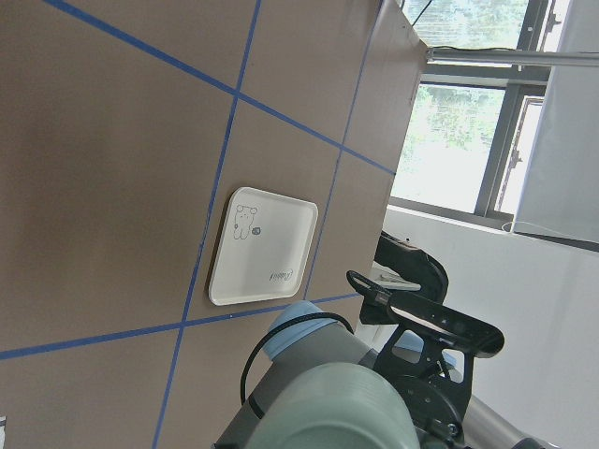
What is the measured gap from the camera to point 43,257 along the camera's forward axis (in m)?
0.512

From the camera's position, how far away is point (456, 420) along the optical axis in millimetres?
310

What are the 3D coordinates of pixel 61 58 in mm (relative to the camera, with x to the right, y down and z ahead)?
(-261, -184, 475)

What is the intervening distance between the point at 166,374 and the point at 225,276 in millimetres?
192

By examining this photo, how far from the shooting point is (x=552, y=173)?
86.63 inches

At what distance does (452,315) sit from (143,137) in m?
0.454

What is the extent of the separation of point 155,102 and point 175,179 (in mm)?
115

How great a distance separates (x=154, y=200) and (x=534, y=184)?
215.8 cm

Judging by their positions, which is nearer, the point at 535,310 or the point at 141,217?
the point at 141,217

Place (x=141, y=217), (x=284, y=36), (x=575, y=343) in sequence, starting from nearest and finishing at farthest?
(x=141, y=217) < (x=284, y=36) < (x=575, y=343)

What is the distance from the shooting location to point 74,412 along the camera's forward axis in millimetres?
600

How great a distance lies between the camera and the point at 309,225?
3.307ft

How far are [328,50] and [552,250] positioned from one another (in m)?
1.714

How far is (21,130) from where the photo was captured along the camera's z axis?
460mm

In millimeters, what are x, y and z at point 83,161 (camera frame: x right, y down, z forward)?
(-261, -79, 525)

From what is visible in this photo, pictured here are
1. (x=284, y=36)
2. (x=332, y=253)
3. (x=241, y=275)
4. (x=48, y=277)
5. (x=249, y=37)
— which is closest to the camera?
(x=48, y=277)

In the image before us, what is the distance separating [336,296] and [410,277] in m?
0.890

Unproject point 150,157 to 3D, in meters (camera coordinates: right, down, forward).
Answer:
(-0.207, -0.095, 0.602)

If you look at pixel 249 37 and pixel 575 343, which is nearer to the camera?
pixel 249 37

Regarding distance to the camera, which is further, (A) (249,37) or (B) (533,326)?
(B) (533,326)

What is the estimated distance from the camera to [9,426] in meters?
0.526

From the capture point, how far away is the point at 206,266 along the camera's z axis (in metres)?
0.753

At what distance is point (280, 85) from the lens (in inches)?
31.55
